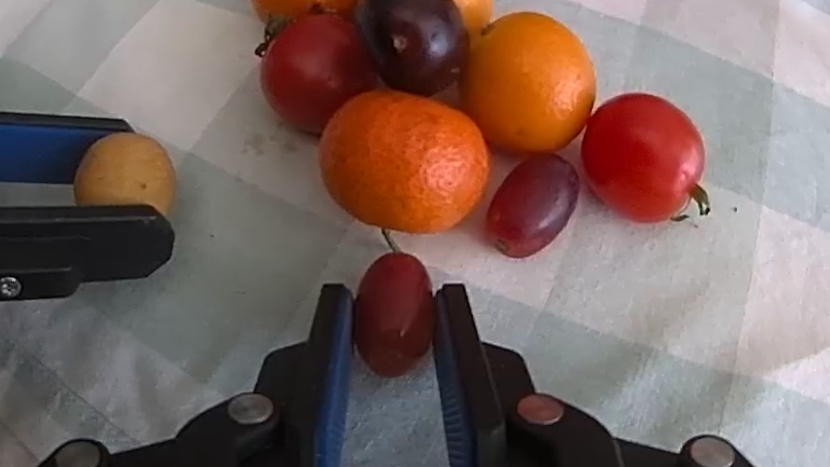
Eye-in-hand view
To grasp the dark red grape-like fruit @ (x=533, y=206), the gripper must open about 1.9 cm.
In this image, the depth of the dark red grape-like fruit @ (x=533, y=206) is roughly 13.1 cm.
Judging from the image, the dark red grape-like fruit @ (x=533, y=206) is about 2.8 cm long.
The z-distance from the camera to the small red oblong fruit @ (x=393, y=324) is 11.6 cm.
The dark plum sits 12.2 cm from the camera.
